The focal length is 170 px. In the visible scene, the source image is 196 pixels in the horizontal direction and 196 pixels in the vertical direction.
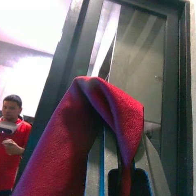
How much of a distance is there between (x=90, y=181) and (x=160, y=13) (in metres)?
0.998

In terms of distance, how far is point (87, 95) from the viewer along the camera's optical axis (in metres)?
0.090

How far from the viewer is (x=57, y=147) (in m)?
0.079

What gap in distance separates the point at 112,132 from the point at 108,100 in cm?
1.6

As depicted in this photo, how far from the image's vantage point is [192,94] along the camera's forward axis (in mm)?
682

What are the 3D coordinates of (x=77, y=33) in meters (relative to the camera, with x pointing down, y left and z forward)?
(-0.279, 0.089, 0.710)

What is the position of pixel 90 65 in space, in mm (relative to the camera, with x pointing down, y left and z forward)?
(-163, 37, 822)

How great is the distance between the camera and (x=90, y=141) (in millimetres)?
84

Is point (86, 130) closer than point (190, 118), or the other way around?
point (86, 130)

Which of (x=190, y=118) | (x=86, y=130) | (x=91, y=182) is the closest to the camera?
(x=91, y=182)

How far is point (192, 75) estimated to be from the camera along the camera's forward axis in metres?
0.711

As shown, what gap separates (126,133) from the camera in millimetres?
71

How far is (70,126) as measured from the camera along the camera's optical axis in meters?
0.087

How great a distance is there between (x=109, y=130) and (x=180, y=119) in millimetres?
694

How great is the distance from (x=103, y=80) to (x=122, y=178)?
0.048 m

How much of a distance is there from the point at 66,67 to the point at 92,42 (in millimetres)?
178

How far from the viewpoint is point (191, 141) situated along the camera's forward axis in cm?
63.2

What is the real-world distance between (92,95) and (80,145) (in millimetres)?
26

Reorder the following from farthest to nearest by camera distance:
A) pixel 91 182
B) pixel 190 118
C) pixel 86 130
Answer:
pixel 190 118 > pixel 86 130 > pixel 91 182

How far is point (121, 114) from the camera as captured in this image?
7.5 cm

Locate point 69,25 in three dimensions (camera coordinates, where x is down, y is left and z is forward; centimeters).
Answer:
(-31.1, 12.1, 70.4)

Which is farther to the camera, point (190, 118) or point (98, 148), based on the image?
point (190, 118)
